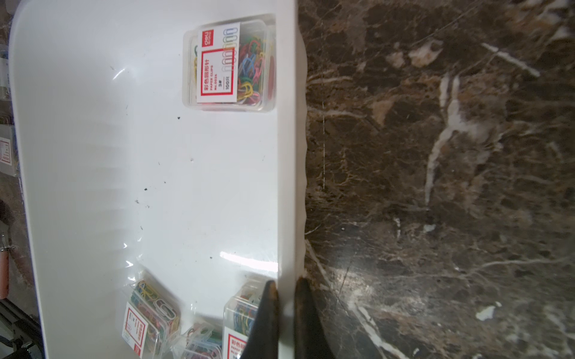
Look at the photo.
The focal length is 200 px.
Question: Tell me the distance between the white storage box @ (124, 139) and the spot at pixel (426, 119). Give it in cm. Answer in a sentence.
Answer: The distance is about 24.7 cm.

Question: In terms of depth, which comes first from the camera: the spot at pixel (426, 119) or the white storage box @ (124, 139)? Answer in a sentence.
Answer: The nearer one is the spot at pixel (426, 119).

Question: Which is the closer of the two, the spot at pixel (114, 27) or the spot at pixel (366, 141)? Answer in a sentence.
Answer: The spot at pixel (366, 141) is closer to the camera.

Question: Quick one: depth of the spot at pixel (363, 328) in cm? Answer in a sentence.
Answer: I'd estimate 14.7 cm.

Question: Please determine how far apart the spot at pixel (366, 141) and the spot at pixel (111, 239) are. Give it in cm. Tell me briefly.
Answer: Estimated: 24.5 cm.

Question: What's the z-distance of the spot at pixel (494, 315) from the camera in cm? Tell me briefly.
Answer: Looks like 11.8 cm.

